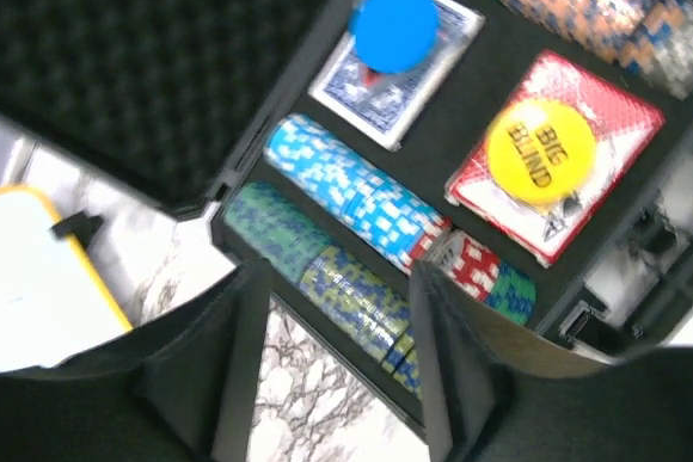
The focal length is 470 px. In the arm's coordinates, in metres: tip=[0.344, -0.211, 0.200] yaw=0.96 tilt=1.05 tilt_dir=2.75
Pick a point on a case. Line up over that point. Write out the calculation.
Case: pixel (118, 29)
Spot straight below the gripper: (430, 274)
Error right in the image: about -0.186 m
Error up in the image: about 0.157 m
Image right, in the arm's axes = (cos(yaw), sin(yaw)) = (cos(0.96), sin(0.96)) = (0.574, 0.819)
Image up, in the arm's axes = (-sin(yaw), cos(yaw)) = (-0.819, 0.574)
Move = error right * image right + error up * image up = -0.186 * (0.574, 0.819) + 0.157 * (-0.819, 0.574) = (-0.235, -0.062) m
Goal = tip + move = (0.344, -0.211) + (-0.235, -0.062) = (0.109, -0.273) m
Distance to move = sqrt((-0.235)^2 + (-0.062)^2) = 0.243 m
Lined up to begin with (within 0.02 m)? 0.243 >= 0.02, so no
